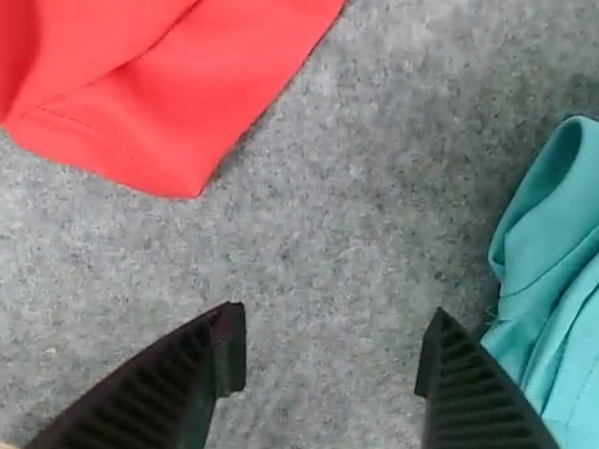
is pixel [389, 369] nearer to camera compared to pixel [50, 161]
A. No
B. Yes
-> A
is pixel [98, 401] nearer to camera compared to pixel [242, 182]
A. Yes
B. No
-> A
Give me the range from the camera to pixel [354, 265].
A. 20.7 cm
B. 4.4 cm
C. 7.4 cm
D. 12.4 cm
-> A
